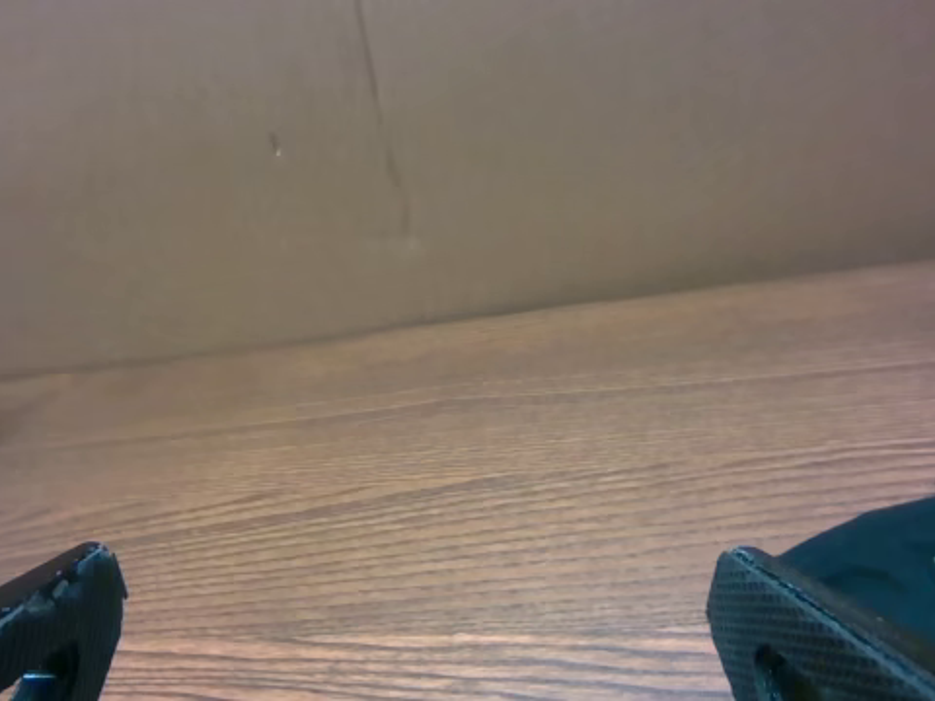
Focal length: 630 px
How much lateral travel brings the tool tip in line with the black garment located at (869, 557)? 8.2 inches right
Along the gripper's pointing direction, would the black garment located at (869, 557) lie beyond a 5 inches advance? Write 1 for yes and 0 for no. 1
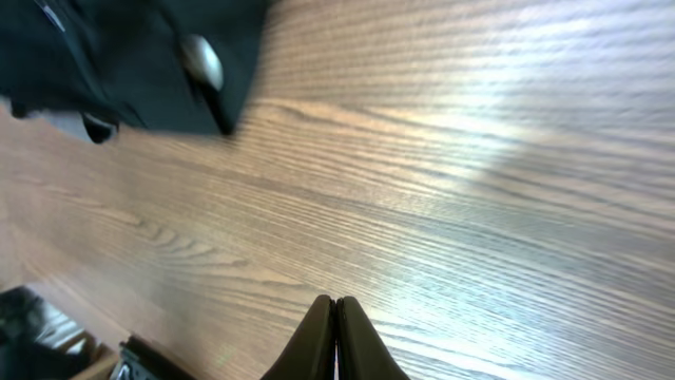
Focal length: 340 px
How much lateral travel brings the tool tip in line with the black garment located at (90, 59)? 10.1 inches left
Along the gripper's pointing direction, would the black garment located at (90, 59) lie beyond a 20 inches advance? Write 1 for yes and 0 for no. 0
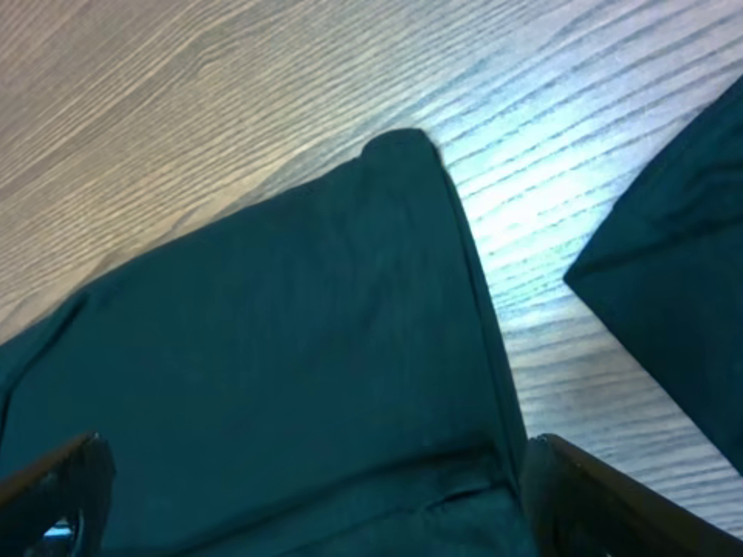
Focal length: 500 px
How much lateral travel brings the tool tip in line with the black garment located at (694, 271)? 6.1 inches right
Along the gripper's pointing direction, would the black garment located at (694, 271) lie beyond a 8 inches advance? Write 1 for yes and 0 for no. 0
